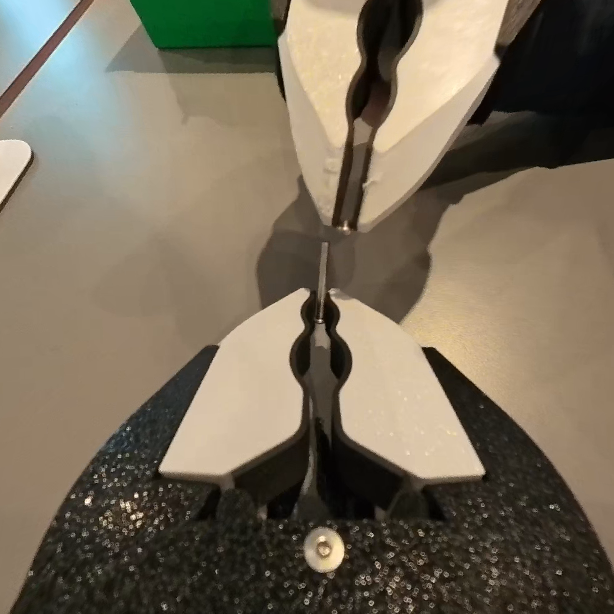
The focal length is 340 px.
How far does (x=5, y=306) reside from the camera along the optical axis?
0.21 meters

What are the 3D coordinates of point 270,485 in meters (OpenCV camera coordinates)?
(-0.007, 0.037, 0.069)

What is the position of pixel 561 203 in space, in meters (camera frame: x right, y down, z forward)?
(0.149, -0.060, 0.190)

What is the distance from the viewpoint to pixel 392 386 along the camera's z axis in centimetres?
8.2

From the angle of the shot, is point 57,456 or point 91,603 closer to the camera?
point 91,603

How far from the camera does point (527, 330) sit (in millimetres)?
156

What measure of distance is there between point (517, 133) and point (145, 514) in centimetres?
28.2

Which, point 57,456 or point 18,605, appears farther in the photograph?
point 57,456

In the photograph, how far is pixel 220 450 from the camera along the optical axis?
68mm

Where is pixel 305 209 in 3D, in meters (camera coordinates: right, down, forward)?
(0.000, -0.062, 0.216)

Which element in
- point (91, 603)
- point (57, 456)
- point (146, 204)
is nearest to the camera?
point (91, 603)

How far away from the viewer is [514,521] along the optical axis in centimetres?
5.4

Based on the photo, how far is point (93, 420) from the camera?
165mm

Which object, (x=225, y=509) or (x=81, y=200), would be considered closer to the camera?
(x=225, y=509)

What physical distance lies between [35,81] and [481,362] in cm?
47.2

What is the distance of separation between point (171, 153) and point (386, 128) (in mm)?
223

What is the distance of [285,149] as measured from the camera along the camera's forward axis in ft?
0.81

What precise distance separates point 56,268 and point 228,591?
237 mm

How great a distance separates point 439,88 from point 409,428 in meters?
0.09

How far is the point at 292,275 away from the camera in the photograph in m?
0.19

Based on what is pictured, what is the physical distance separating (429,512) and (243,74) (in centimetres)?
35.6

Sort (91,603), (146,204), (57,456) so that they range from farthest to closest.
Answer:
1. (146,204)
2. (57,456)
3. (91,603)

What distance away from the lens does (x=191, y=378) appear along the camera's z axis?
0.281ft
